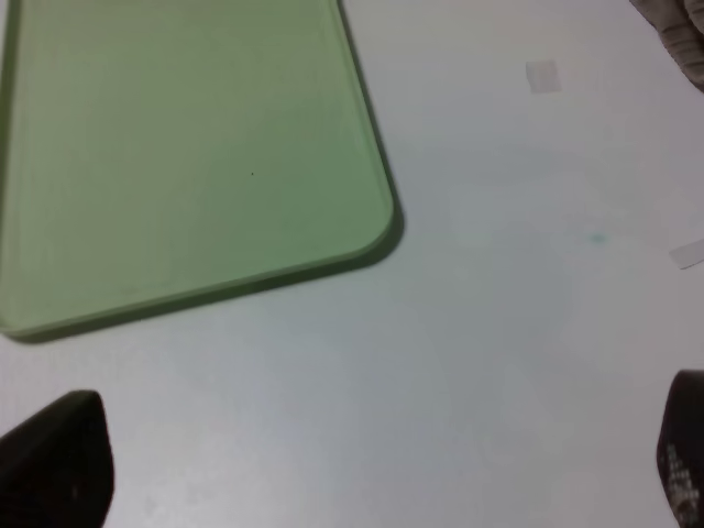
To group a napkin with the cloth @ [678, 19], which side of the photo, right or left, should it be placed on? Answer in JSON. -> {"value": "right"}
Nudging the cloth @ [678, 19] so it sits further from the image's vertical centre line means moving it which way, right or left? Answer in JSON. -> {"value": "right"}
